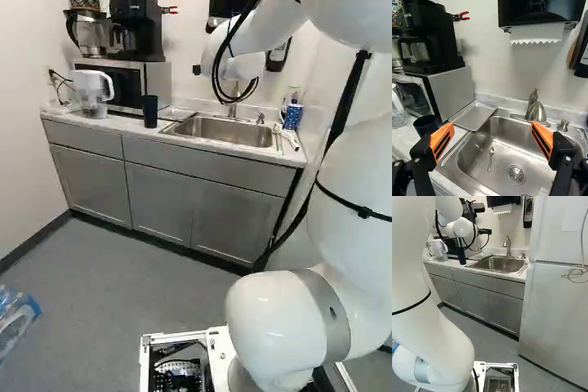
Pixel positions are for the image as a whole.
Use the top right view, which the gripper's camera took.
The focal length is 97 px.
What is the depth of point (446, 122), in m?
0.631
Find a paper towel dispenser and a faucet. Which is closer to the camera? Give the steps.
Paper towel dispenser: at (541, 12), depth ≈ 32.1 cm
Faucet: at (535, 109), depth ≈ 43.5 cm
Comparison: 32.1 < 43.5
Answer: paper towel dispenser
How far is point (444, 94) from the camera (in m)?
0.558
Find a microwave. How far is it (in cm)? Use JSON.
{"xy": [439, 94], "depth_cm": 52.7}
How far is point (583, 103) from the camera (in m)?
0.554
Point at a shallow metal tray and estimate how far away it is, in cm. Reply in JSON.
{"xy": [475, 115], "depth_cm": 70.0}
